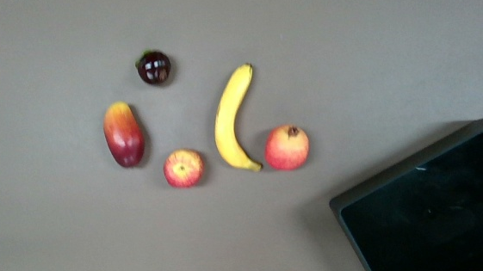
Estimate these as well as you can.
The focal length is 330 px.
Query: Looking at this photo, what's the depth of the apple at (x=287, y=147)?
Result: Around 555 mm.
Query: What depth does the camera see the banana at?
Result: Around 599 mm.
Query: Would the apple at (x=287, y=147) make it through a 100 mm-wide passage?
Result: Yes.
